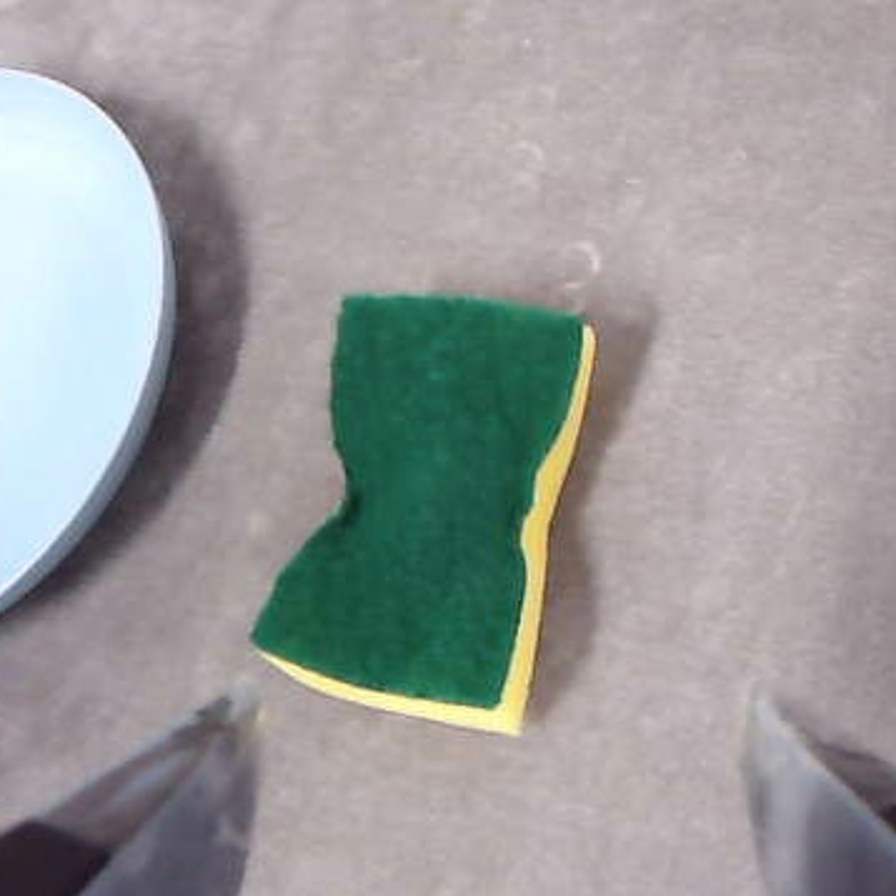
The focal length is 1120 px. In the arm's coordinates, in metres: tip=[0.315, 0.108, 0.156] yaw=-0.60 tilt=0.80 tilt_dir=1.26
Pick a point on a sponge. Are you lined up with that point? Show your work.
Sponge: pixel (424, 514)
Spot straight below the gripper: (675, 838)
Offset right in the image: about -0.053 m
Offset up in the image: about 0.074 m
Image right, in the arm's axes = (cos(yaw), sin(yaw)) = (cos(-0.60), sin(-0.60)) = (0.825, -0.565)
Image up, in the arm's axes = (-sin(yaw), cos(yaw)) = (0.565, 0.825)
Move = offset right * image right + offset up * image up = -0.053 * (0.825, -0.565) + 0.074 * (0.565, 0.825) = (-0.002, 0.091) m
Target = tip + move = (0.315, 0.108) + (-0.002, 0.091) = (0.313, 0.199) m
Length of the move = sqrt((-0.002)^2 + 0.091^2) = 0.091 m
Lined up (within 0.02 m)? 0.091 >= 0.02, so no
